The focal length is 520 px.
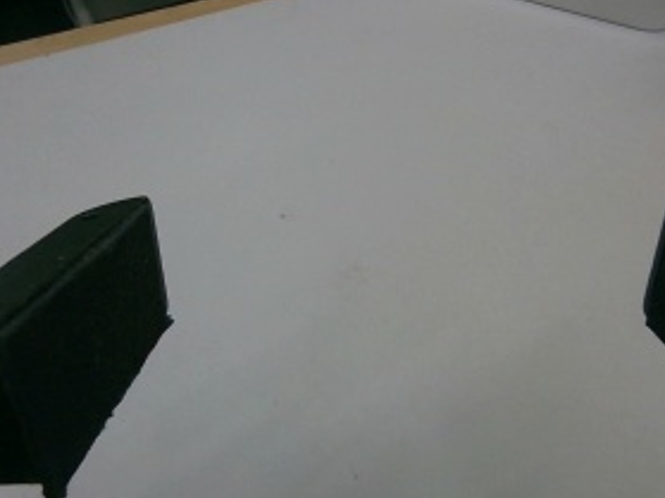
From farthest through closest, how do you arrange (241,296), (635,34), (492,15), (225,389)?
(492,15)
(635,34)
(241,296)
(225,389)

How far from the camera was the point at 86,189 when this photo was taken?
0.29 metres

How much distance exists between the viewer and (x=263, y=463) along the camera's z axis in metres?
0.17

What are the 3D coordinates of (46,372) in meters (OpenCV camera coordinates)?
(-0.035, 0.015, 0.066)

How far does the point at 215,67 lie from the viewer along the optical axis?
0.40 m

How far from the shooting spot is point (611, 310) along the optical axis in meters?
0.21

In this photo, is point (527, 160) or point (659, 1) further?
point (659, 1)

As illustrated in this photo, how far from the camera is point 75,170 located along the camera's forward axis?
30.7 cm

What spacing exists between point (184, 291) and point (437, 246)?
116 millimetres

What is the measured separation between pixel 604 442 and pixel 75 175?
0.29 m

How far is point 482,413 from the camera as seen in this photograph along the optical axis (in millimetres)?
180

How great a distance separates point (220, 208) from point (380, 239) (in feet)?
0.28

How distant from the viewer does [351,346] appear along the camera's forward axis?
20.5cm

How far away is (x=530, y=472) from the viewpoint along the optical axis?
0.538 feet

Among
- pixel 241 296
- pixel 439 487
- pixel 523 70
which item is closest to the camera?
pixel 439 487

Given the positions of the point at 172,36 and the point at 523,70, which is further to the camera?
the point at 172,36

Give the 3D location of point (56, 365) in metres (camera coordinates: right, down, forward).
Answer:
(-0.035, 0.015, 0.068)

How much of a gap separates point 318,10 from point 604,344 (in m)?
0.40

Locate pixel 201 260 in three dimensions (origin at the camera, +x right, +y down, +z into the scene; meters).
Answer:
(-0.060, 0.005, 0.246)

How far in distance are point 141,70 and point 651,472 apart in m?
0.40

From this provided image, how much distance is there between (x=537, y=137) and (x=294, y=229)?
0.531ft

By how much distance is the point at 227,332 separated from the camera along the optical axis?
0.21 meters

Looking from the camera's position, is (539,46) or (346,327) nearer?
(346,327)
